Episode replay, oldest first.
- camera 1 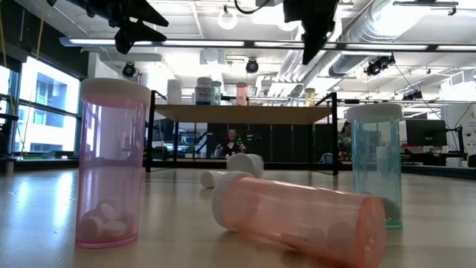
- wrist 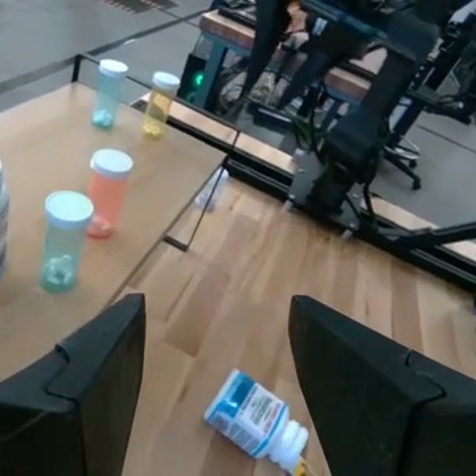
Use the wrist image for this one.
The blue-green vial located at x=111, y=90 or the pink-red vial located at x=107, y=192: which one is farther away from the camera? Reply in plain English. I'd go with the blue-green vial.
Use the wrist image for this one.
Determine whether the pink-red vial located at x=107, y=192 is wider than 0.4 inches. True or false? True
